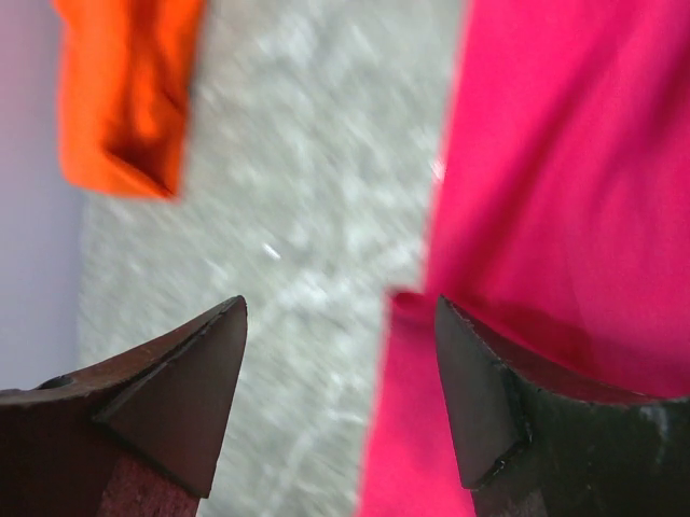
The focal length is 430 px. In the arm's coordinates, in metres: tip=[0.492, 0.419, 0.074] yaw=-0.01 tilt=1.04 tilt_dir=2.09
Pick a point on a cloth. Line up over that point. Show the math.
Cloth: pixel (127, 49)
Going straight down, the gripper lands at: (414, 295)
Offset right in the image ~ -0.194 m
Offset up in the image ~ 0.151 m
Image right, in the arm's axes = (cos(yaw), sin(yaw)) = (cos(-0.01), sin(-0.01)) = (1.000, -0.010)
Image up, in the arm's axes = (-sin(yaw), cos(yaw)) = (0.010, 1.000)
Move = offset right * image right + offset up * image up = -0.194 * (1.000, -0.010) + 0.151 * (0.010, 1.000) = (-0.192, 0.153) m
Target = tip + move = (0.492, 0.419) + (-0.192, 0.153) = (0.300, 0.572) m
Distance to move = sqrt((-0.192)**2 + 0.153**2) = 0.246 m
Already lined up (within 0.02 m)? 0.246 >= 0.02, so no
